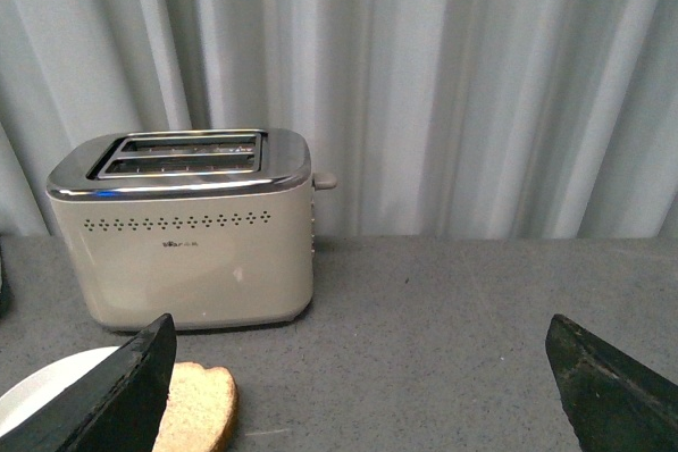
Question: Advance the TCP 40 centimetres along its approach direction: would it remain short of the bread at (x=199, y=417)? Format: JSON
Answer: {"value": false}

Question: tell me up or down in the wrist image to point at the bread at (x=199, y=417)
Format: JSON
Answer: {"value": "down"}

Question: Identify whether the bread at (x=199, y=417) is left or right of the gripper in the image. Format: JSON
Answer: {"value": "left"}

